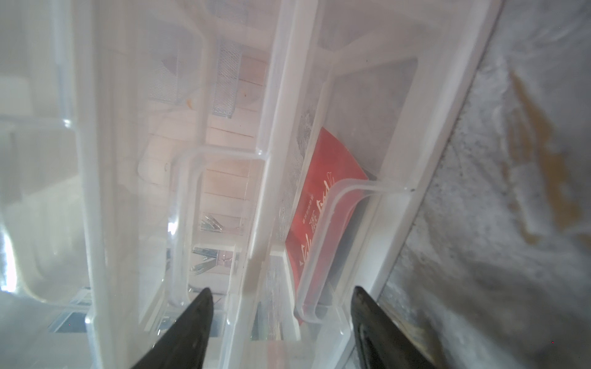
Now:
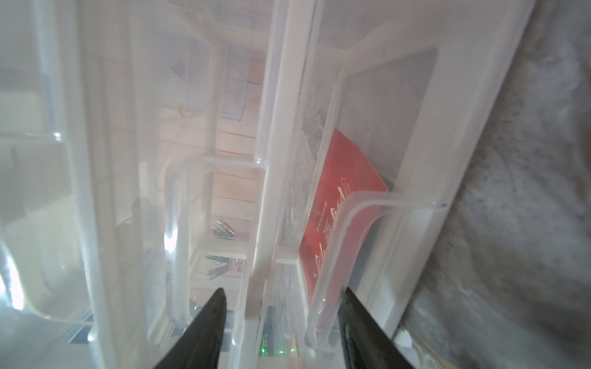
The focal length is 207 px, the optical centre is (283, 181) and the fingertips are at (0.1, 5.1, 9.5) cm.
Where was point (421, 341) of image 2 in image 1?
[388, 309]
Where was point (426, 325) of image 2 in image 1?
[392, 295]
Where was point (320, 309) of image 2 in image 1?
[306, 290]
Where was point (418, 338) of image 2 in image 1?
[386, 308]
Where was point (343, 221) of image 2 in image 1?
[329, 206]
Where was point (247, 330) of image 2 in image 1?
[243, 308]
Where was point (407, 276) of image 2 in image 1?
[386, 257]
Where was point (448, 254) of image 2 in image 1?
[411, 233]
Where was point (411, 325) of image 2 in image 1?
[381, 298]
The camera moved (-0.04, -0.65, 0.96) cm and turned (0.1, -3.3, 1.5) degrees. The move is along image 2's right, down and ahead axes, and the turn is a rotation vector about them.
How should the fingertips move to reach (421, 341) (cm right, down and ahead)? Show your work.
Same point in image 1: (388, 309)
Lens distortion: small
Corrected for the turn = (388, 309) rotated by (-0.1, 3.3, -1.5) degrees = (407, 311)
Shift in y = 311 - 341 = -30 px
Pixels from centre = 311 - 181 = 130 px
Depth = (focal length × move down - pixels from centre × move ahead) / shift = (207 × (-0.65) - 130 × 0.96) / (-30) = (-134.55 - 124.8) / (-30) = -259.35 / (-30) = 8.6 cm
Right of the camera ≈ 5.8 cm
Down from the camera ≈ 6.1 cm
From the fingertips = (right, down, depth) - fingertips = (5.8, 6.1, 8.6) - (0.1, 5.1, 9.5) = (5.7, 1.0, -0.9) cm
Would closing now pinch that exact spot? no
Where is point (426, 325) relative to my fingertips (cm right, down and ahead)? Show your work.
Same point in image 1: (392, 295)
Lens distortion: small
Corrected for the turn = (392, 295) rotated by (-0.1, 3.3, -1.5) degrees = (411, 296)
Shift in y = 296 - 325 = -29 px
Pixels from centre = 296 - 181 = 115 px
Depth = (focal length × move down - pixels from centre × move ahead) / shift = (207 × (-0.65) - 115 × 0.96) / (-29) = (-134.55 - 110.4) / (-29) = -244.95 / (-29) = 8.4 cm
Right of the camera ≈ 5.8 cm
Down from the camera ≈ 5.5 cm
From the fingertips = (right, down, depth) - fingertips = (5.8, 5.5, 8.4) - (0.1, 5.1, 9.5) = (5.7, 0.4, -1.1) cm
Would closing now pinch that exact spot? no
